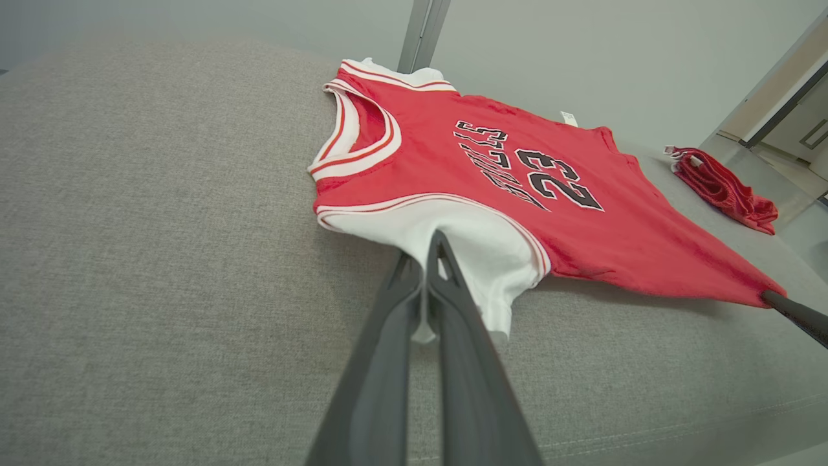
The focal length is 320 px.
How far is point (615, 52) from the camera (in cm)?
78.4
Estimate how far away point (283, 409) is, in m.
0.151
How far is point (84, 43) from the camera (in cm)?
30.7
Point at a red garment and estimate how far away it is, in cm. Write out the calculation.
Pixel: (708, 177)
Edges: (714, 205), (735, 177)
Size in the image = √((735 − 714)² + (205 − 177)²) = 35 px
Real size ≈ 5.1 cm
Depth = focal length × real size / size in the image = 320 × 5.1 / 35 = 46.6 cm
